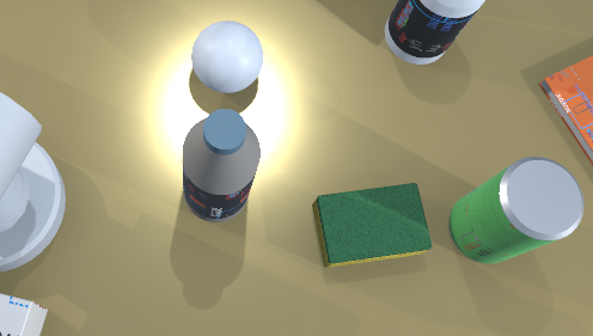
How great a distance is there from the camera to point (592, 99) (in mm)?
725

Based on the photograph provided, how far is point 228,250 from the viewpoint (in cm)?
64.6

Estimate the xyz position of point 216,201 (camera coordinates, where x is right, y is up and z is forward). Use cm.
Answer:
(-6.3, -2.7, 57.4)

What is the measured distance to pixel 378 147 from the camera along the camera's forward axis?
0.694m

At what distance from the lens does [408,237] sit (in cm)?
64.2

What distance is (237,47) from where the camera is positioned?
2.068 ft

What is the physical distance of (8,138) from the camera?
1.570ft

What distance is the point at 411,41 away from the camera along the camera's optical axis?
68.6 cm

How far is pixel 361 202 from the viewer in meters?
0.645
